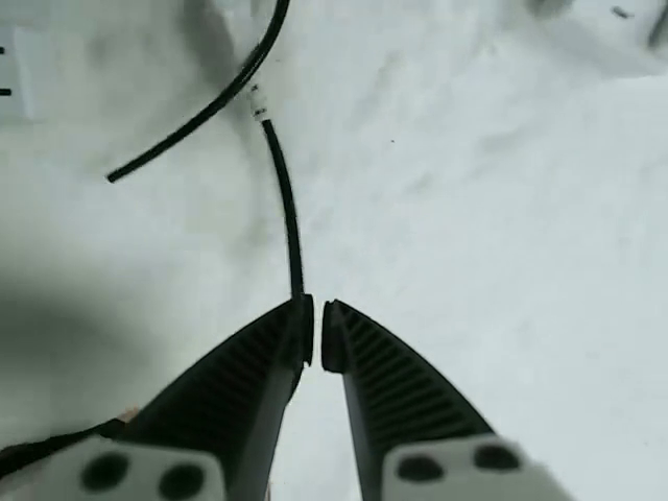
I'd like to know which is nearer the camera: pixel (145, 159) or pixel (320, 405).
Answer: Pixel (145, 159).
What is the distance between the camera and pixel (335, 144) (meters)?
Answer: 0.179 m.
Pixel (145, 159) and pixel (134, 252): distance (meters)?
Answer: 0.036 m.
